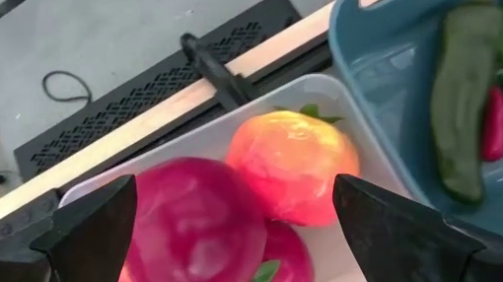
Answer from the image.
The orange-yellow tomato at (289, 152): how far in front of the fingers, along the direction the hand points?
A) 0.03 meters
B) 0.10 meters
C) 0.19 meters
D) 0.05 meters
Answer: D
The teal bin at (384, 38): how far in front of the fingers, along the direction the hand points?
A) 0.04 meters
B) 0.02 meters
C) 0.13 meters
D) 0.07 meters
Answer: C
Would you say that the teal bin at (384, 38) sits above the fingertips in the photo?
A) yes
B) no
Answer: A
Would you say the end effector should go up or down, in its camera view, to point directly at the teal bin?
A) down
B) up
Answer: B
